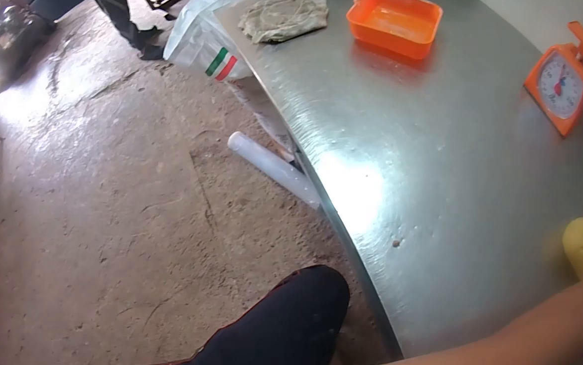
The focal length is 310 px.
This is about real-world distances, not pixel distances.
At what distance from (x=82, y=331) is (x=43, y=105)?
205.2 centimetres

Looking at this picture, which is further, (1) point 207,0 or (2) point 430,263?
(1) point 207,0

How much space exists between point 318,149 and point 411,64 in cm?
23.8

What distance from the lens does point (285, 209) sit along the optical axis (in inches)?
48.72

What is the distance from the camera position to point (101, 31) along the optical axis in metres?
2.364

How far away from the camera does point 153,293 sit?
1.103 m

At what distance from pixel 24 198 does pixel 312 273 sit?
6.462 feet

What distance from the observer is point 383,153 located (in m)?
0.402

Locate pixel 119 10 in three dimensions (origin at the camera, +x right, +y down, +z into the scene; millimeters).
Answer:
(-1058, -1168, 1550)

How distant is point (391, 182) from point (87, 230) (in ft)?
4.871

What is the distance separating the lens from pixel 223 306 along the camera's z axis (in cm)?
106.8

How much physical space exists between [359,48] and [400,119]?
0.536 feet

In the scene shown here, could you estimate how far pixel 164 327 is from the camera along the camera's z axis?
103.6cm

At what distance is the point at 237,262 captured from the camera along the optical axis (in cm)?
115.6

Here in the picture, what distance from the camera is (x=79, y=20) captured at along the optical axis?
8.865ft

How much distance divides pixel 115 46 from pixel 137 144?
132.4cm

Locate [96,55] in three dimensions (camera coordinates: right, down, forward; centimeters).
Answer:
(-164.7, -115.9, 213.2)

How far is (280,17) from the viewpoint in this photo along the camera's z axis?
55.3 centimetres

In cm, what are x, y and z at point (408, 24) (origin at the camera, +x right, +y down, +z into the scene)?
(23.4, -29.2, 49.4)
